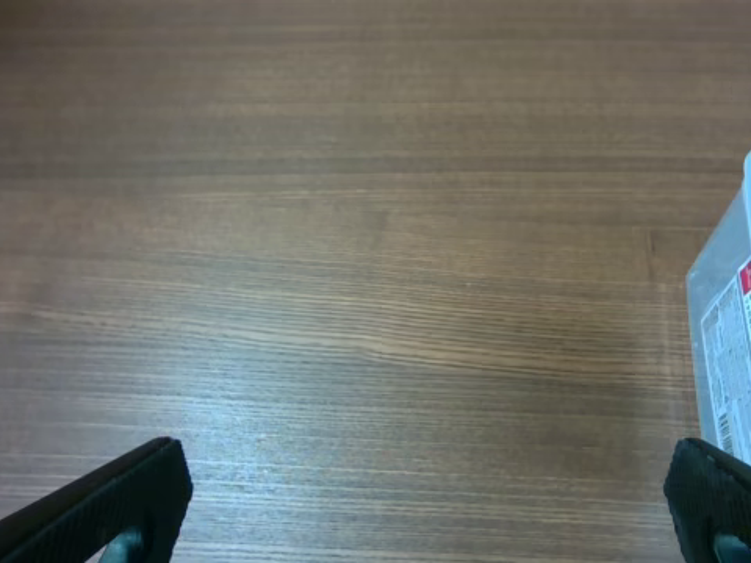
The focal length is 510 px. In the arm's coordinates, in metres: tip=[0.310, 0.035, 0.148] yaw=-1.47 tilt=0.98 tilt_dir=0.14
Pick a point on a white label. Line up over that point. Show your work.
White label: pixel (747, 393)
Where the gripper would land: (445, 531)
Offset right in the picture: about 0.119 m
Offset up in the picture: about 0.045 m
Picture right, in the arm's axes = (cos(yaw), sin(yaw)) = (cos(-1.47), sin(-1.47)) = (0.101, -0.995)
Picture up, in the arm's axes = (-sin(yaw), cos(yaw)) = (0.995, 0.101)
Move = offset right * picture right + offset up * picture up = 0.119 * (0.101, -0.995) + 0.045 * (0.995, 0.101) = (0.057, -0.114) m
Target = tip + move = (0.310, 0.035) + (0.057, -0.114) = (0.367, -0.079) m
Distance to move = sqrt(0.057^2 + (-0.114)^2) = 0.127 m
Lined up before moving (within 0.02 m)? 0.127 >= 0.02, so no
